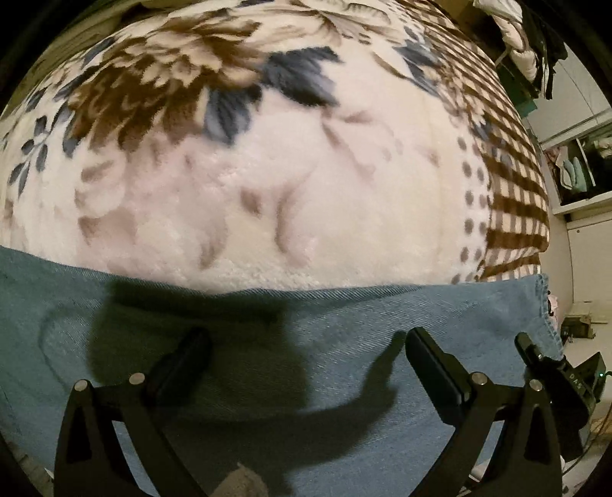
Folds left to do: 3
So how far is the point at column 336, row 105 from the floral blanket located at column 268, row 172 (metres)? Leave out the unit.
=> 0.047
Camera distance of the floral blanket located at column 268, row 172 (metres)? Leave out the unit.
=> 0.085
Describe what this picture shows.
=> A gripper's dark jaws hover over plain blue denim fabric beside a fluffy cream blanket with a floral and checked pattern, with part of a room at the right.
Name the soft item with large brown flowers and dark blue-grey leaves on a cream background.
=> A plush blanket
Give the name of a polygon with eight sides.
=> An octagon
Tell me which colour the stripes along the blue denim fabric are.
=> The blue denim fabric has no stripes; it is plain.
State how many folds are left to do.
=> 3 folds
